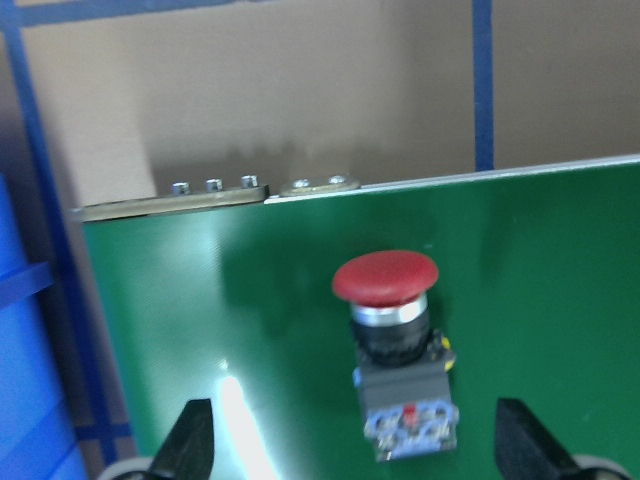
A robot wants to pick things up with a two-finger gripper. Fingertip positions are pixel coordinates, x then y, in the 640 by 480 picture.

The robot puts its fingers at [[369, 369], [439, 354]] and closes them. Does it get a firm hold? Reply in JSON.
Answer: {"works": false, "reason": "too_narrow"}

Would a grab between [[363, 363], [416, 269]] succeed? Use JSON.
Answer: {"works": false, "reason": "too_narrow"}

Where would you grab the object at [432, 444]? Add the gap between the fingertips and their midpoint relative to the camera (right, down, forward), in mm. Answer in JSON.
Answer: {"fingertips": [[329, 376], [480, 347]], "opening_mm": 66, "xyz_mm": [35, 51, 199]}

